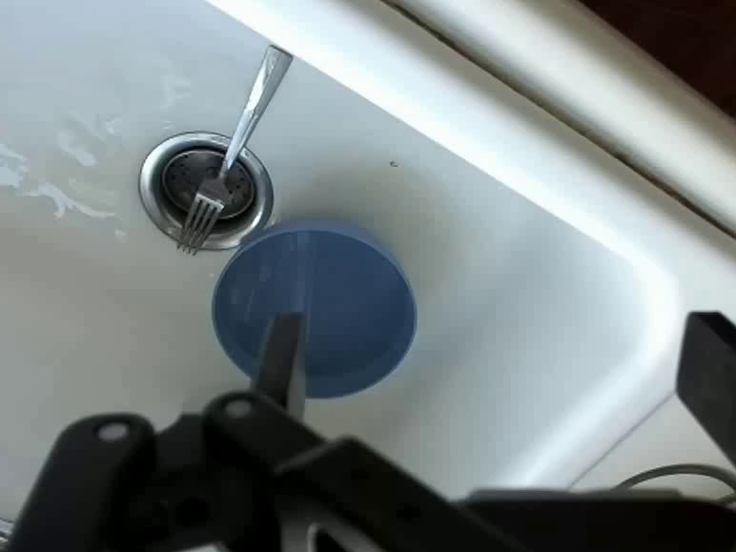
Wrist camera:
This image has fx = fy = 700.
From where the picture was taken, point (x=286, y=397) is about 5.0 inches away.
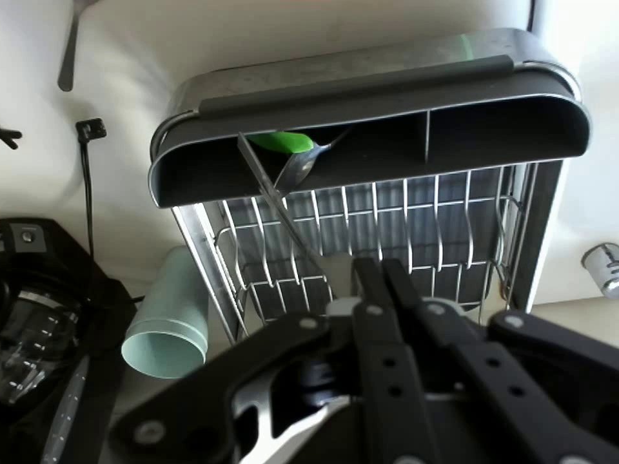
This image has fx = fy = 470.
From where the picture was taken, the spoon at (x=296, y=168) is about 12.9 inches away.
